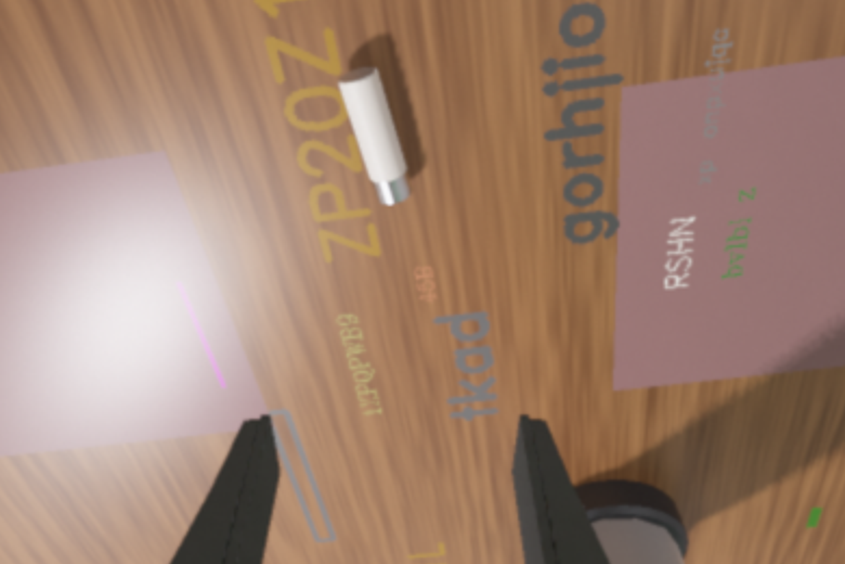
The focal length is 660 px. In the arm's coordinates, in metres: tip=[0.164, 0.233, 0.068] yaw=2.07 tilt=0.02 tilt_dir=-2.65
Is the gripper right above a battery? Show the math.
Battery: at (375, 135)
Spot straight below the gripper: (406, 112)
Gap right in the picture ≈ -0.011 m
Gap up in the picture ≈ -0.003 m
Picture right, in the arm's axes = (cos(yaw), sin(yaw)) = (cos(2.07), sin(2.07)) = (-0.479, 0.878)
Picture up, in the arm's axes = (-sin(yaw), cos(yaw)) = (-0.878, -0.479)
Move = gap right × picture right + gap up × picture up = -0.011 × (-0.479, 0.878) + (-0.003) × (-0.878, -0.479) = (0.008, -0.008) m
New position = tip + move = (0.164, 0.233) + (0.008, -0.008) = (0.172, 0.225) m
Distance to move = √(0.008² + (-0.008)²) = 0.011 m
Lined up (within 0.02 m)? 0.011 < 0.02, so yes
